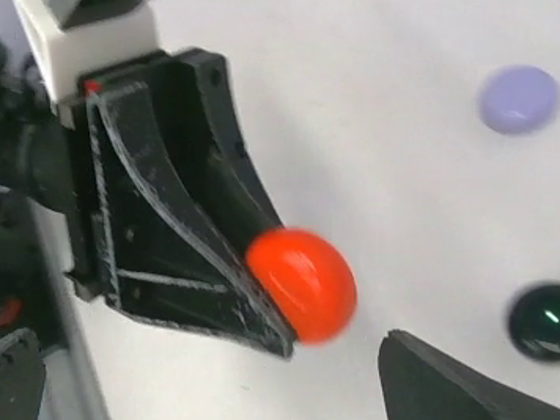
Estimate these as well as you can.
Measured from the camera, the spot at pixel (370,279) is 43.1 centimetres away.
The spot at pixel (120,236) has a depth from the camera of 24.6 centimetres.
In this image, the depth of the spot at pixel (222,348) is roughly 44.2 centimetres.
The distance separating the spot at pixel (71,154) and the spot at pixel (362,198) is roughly 27.1 centimetres.
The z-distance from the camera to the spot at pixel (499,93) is 45.2 centimetres.
